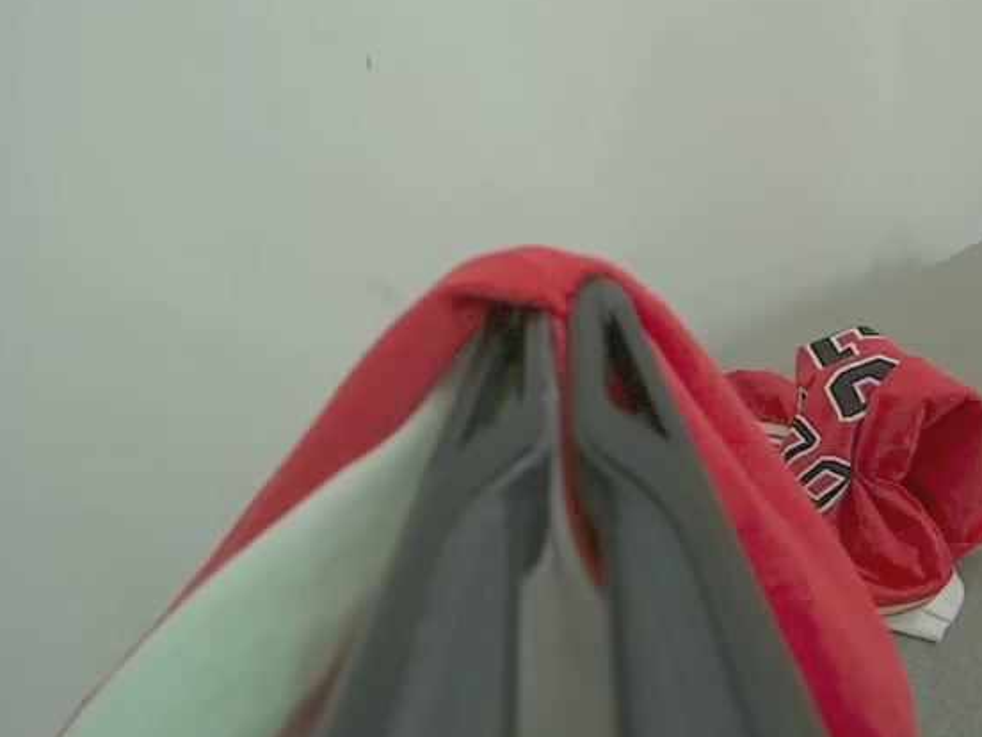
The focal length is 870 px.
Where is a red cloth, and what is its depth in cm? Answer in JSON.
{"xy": [872, 421], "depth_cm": 46.4}
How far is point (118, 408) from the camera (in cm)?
50.7
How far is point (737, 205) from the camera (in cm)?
94.3
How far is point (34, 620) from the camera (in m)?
0.503
